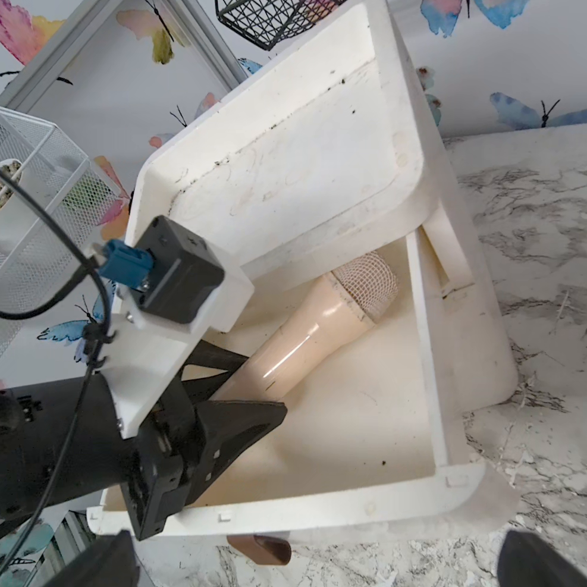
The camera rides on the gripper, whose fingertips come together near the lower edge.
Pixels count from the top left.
the white bracket at (151, 354) horizontal side vs hand:
left
gripper advance to level with the blue plug at (123, 269) (metres):
0.080
the blue plug at (123, 269) left-right relation to gripper:
left
the white bracket at (151, 354) forward offset from fingertips along the gripper's pointing direction (metres):
0.086
